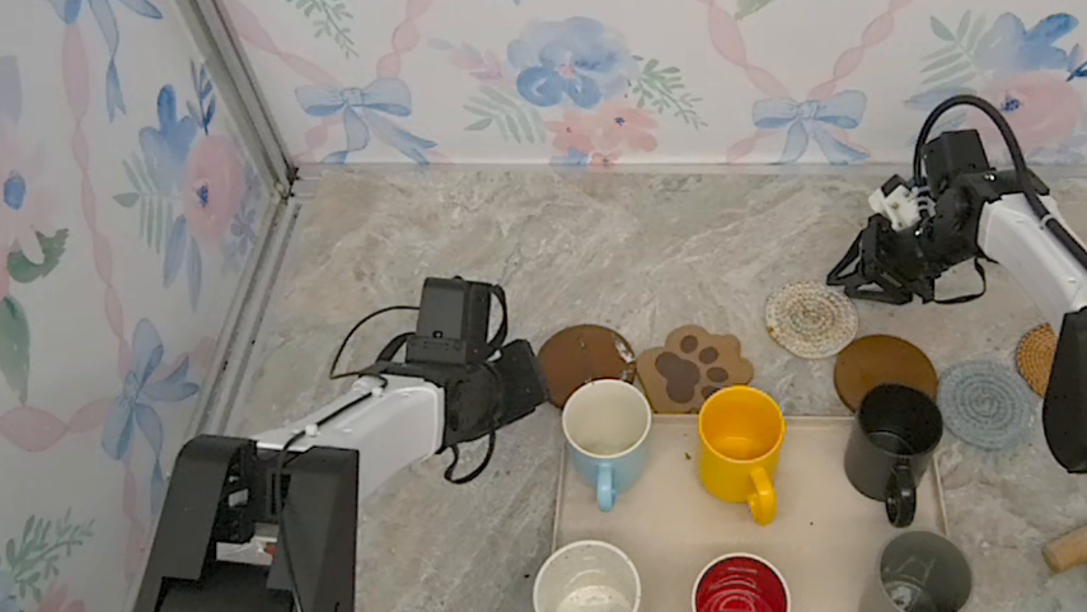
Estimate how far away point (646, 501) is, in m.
0.951
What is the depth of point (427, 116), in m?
1.208
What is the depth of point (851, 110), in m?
1.194
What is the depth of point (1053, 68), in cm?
115.3
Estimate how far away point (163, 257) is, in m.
1.007
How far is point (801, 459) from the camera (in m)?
0.975
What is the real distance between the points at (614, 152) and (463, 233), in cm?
22.8
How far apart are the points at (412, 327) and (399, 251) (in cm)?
11.9
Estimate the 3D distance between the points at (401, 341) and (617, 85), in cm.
50.7
